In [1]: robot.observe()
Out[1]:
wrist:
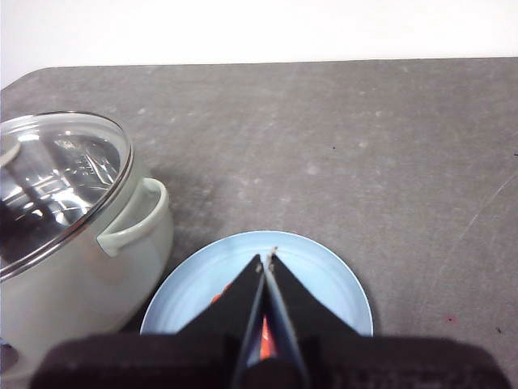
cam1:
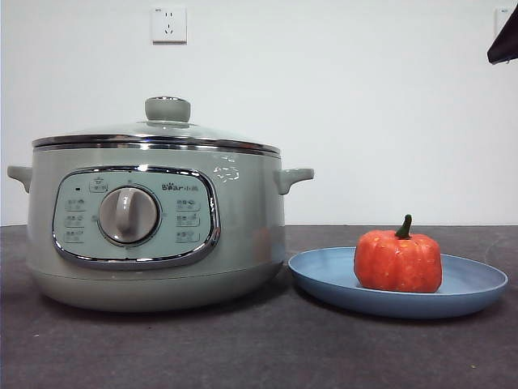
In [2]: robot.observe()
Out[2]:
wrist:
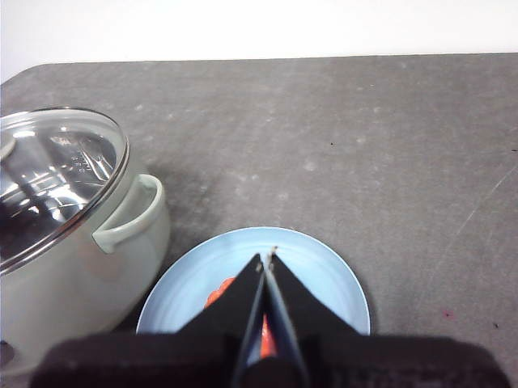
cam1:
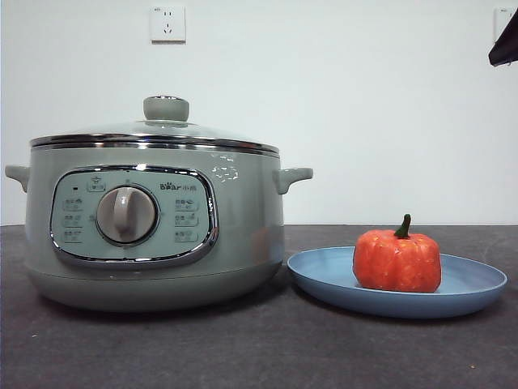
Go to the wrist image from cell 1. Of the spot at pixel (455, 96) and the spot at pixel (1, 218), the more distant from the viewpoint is the spot at pixel (455, 96).
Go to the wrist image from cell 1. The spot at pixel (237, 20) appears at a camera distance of 0.720 m.
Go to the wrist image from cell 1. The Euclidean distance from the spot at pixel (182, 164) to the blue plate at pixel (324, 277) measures 0.285 m.
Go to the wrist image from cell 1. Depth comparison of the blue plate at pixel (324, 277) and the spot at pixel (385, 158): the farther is the spot at pixel (385, 158).
